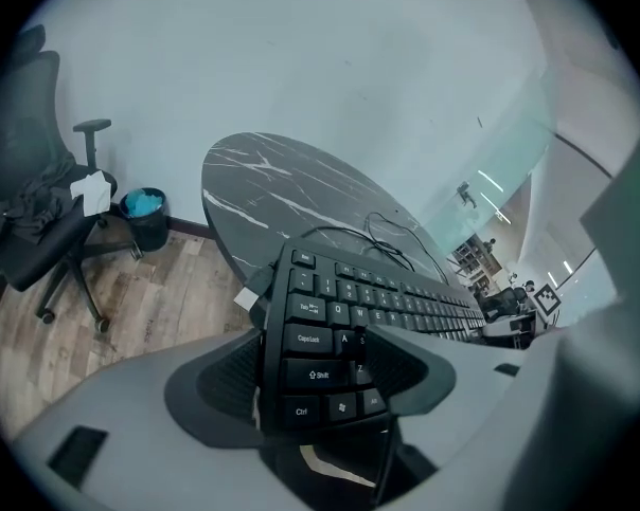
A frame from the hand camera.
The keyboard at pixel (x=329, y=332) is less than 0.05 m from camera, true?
no
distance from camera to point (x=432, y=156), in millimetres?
approx. 700 mm
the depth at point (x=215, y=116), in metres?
approx. 0.426 m
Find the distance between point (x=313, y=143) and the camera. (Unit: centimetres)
approx. 59.7 cm
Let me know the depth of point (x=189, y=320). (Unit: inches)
approx. 23.4 in
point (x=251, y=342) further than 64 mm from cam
yes
